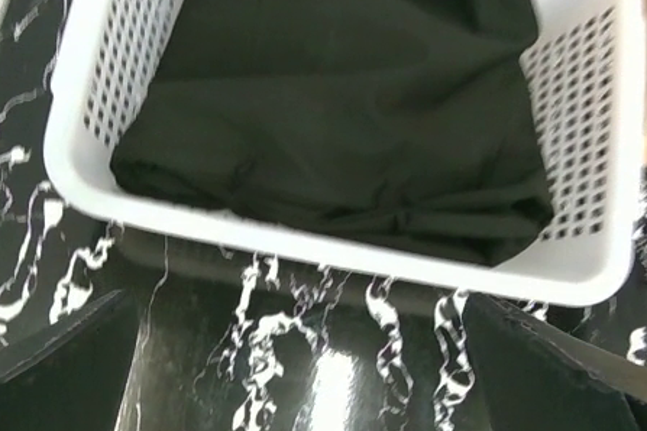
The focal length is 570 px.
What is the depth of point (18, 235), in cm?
38.6
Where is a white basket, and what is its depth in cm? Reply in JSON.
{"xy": [586, 67], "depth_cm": 40.0}
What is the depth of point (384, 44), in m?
0.360
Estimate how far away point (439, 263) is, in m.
0.321
